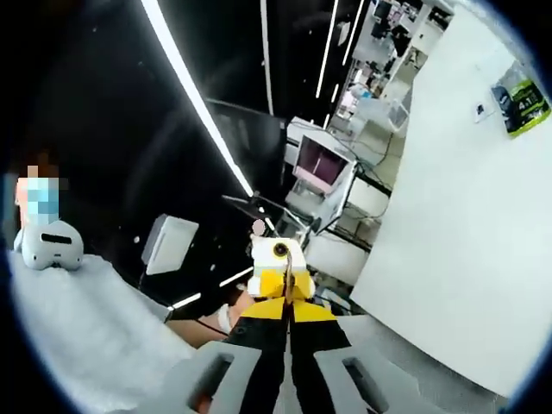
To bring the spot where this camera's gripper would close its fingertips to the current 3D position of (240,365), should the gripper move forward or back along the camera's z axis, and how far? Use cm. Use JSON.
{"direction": "back", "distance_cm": 8.5}

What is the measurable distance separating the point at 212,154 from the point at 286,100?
2.36 meters

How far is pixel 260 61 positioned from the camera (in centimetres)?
216.4

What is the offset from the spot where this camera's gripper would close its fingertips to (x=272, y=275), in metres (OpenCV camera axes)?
(-0.025, -0.002, 0.030)

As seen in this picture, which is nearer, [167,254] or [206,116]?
[206,116]

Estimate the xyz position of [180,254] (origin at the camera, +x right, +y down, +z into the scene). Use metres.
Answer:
(-1.847, 0.650, 2.720)

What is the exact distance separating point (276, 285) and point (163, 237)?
2.68 meters

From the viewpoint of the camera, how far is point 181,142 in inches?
77.46

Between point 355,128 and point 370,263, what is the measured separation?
10.512ft

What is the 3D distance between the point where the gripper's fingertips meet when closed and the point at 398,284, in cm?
25.3

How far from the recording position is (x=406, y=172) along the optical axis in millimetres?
448

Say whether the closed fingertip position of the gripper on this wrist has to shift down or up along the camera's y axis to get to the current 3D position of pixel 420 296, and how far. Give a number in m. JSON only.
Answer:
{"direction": "down", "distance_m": 0.064}

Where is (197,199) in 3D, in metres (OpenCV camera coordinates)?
(-1.556, -0.290, 2.892)

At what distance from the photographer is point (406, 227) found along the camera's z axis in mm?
342

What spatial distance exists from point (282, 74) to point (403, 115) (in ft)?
9.04

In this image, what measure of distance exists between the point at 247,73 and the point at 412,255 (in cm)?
308.6

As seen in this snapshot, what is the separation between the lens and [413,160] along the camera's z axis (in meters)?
0.42

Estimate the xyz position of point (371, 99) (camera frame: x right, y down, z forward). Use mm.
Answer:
(1007, -1408, 1700)

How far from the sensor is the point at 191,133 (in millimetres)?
2017

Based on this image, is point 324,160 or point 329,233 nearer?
point 324,160

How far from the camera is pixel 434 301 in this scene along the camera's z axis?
167 mm

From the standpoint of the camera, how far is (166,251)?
2.34 m

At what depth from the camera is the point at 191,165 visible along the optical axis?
2.35 m

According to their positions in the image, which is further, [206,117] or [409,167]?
[206,117]

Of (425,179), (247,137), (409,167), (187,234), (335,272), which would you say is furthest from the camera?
(187,234)

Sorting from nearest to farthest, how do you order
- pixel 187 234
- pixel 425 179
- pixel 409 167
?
pixel 425 179 → pixel 409 167 → pixel 187 234

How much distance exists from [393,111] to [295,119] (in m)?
3.64
